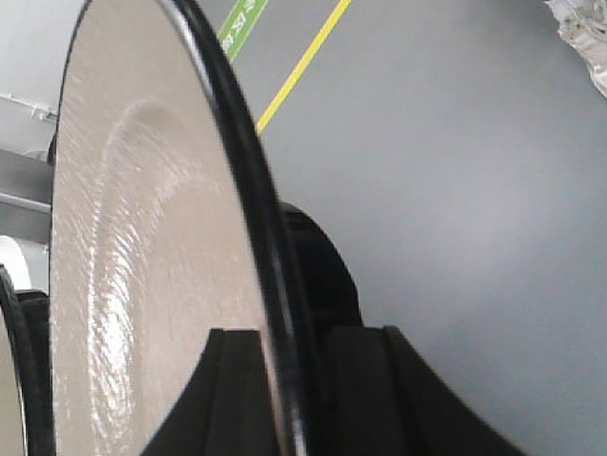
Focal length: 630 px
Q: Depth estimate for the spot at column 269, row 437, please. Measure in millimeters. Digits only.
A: 85
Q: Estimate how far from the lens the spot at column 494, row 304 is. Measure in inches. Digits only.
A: 52.6
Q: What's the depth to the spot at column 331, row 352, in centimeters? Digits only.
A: 10.3
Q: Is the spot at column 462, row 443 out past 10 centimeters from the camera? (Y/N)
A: N.
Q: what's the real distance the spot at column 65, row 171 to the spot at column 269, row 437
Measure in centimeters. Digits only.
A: 18.2
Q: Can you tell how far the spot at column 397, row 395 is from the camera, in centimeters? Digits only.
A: 9.3
